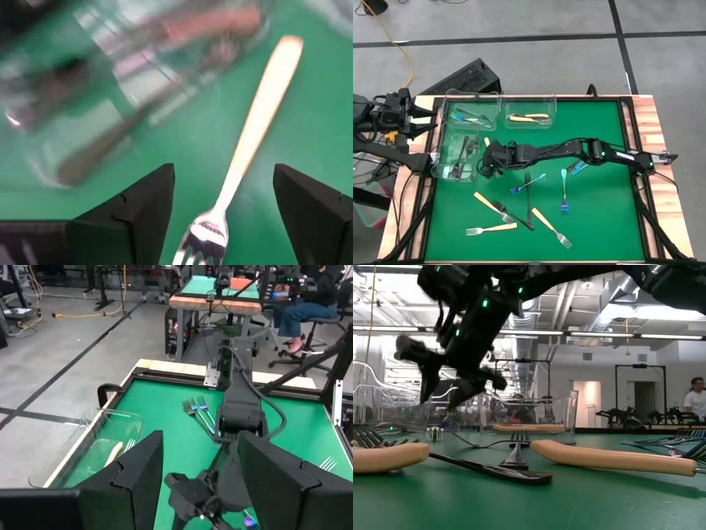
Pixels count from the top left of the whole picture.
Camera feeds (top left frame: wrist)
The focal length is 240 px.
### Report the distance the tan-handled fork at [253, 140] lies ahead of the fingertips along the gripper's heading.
5.1 centimeters along the approach axis.

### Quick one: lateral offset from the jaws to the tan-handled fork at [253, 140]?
2.4 centimeters to the right, more or less.

